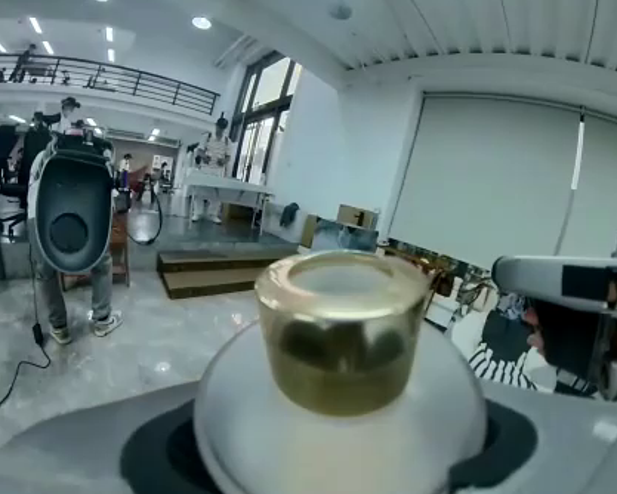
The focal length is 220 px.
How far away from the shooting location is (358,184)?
2544 mm

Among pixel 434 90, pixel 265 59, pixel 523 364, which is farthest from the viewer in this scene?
pixel 265 59

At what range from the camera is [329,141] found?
286.1cm

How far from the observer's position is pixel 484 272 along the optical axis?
1.725m

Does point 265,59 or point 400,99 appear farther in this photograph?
point 265,59

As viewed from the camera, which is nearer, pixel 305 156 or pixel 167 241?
pixel 167 241

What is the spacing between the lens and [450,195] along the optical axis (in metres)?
1.949

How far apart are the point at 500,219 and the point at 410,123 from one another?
136.0cm

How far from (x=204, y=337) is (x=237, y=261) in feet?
3.431

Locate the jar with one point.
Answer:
(339, 357)

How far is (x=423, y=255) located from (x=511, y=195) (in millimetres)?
1033

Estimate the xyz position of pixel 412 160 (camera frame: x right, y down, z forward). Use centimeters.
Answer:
(111.4, -96.3, 221.7)

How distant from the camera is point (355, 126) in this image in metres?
2.560

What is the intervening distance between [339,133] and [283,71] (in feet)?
9.458

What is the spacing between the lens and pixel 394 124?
219.8cm

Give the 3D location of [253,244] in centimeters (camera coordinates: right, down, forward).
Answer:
(-66.1, -2.8, 268.5)

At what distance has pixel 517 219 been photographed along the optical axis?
1512 mm

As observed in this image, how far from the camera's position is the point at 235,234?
296.9 centimetres
